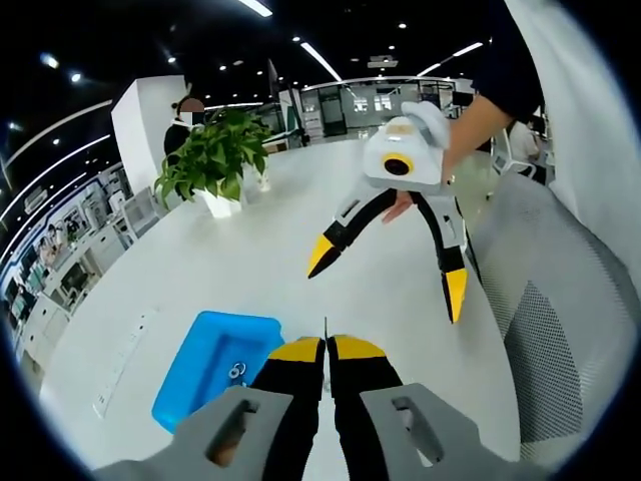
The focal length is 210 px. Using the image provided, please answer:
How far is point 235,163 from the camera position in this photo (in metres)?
0.524

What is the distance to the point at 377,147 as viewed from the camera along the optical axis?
0.536 feet

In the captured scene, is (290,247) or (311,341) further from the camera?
(290,247)

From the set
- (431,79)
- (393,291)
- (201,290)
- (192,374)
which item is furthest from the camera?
(431,79)

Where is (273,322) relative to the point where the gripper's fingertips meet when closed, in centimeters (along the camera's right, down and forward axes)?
(-5.8, 2.7, 9.4)

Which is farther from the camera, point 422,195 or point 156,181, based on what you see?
point 156,181

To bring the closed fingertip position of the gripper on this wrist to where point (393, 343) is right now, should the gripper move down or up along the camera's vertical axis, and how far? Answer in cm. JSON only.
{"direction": "down", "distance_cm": 5.8}

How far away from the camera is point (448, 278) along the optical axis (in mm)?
164

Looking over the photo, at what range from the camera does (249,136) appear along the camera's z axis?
20.53 inches

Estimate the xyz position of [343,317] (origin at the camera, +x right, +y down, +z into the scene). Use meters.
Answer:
(0.024, 0.097, 0.261)

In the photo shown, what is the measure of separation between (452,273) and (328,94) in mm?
6258

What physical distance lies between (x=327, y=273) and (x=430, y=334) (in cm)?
18.6

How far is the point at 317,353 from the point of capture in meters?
0.095

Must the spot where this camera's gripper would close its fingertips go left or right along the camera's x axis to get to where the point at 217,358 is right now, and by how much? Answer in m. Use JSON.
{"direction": "left", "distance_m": 0.146}

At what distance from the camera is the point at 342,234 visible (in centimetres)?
22.8

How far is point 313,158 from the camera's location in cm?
113.7

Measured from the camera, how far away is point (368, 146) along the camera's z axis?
170 millimetres

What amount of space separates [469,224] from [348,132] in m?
4.663

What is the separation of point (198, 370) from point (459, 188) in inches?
125.44

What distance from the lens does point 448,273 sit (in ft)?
0.545

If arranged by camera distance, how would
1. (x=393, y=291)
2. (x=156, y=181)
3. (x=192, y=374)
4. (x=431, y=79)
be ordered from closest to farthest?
1. (x=192, y=374)
2. (x=393, y=291)
3. (x=156, y=181)
4. (x=431, y=79)

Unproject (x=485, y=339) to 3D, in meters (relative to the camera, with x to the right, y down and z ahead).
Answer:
(0.191, 0.116, 0.178)

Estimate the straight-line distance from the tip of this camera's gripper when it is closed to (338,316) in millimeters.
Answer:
154

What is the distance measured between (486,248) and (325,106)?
616.4 centimetres

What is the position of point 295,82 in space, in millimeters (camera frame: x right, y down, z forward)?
(-763, -4202, 4412)

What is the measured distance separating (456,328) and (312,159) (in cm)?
107.8

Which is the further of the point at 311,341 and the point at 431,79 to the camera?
the point at 431,79
